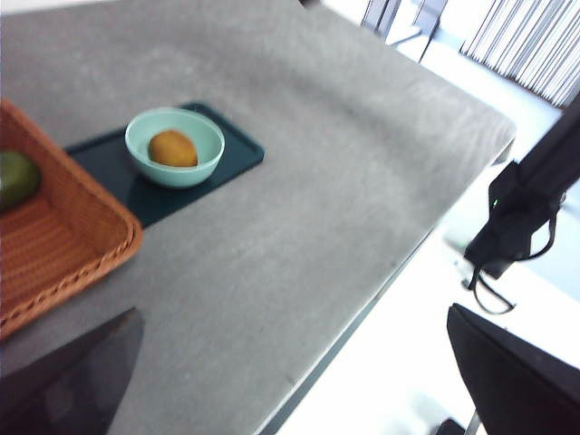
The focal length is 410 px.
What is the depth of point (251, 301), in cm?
46.1
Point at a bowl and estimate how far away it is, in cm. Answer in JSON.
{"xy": [182, 177], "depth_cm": 51.9}
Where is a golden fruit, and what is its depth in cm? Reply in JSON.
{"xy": [173, 148], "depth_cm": 53.1}
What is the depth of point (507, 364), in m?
0.092
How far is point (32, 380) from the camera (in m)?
0.083
